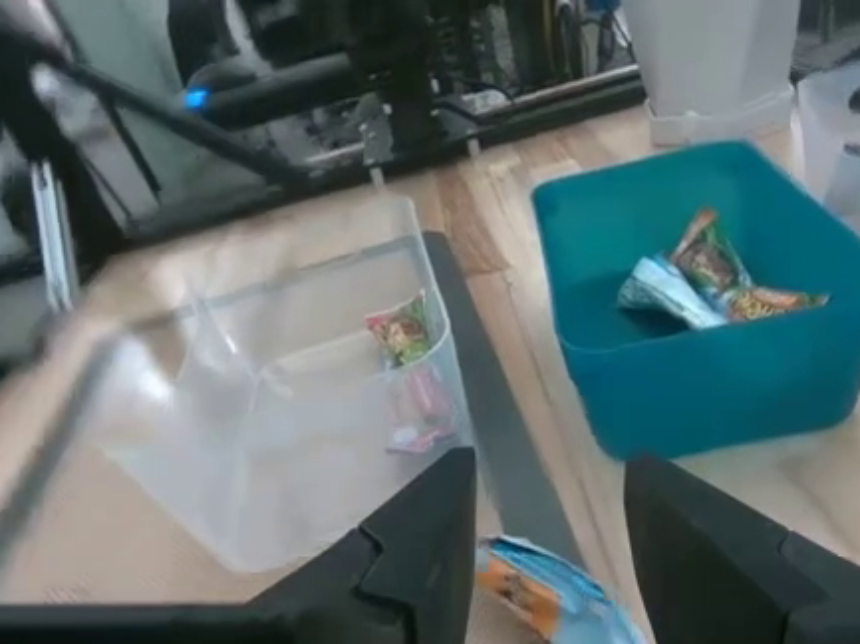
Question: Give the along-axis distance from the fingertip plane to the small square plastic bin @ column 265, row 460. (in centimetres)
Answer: around 11.7 centimeters

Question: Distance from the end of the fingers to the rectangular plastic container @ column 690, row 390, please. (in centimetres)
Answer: around 15.6 centimeters

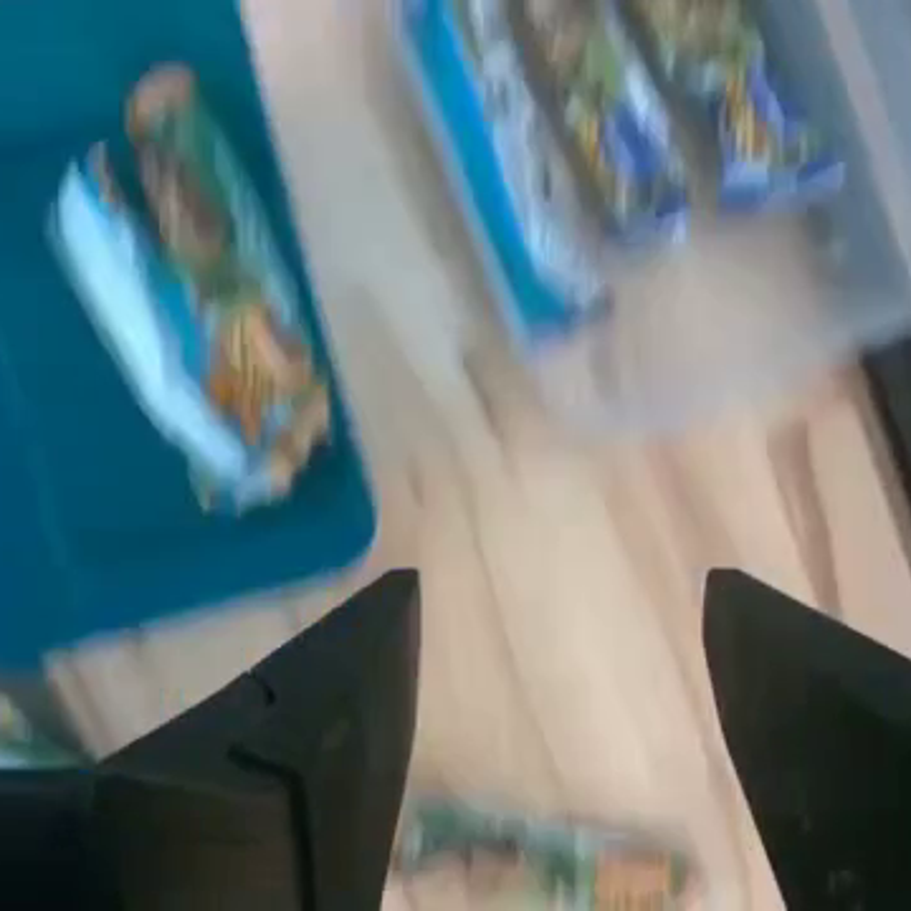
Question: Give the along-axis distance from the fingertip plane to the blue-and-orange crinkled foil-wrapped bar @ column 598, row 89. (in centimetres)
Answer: around 21.7 centimeters

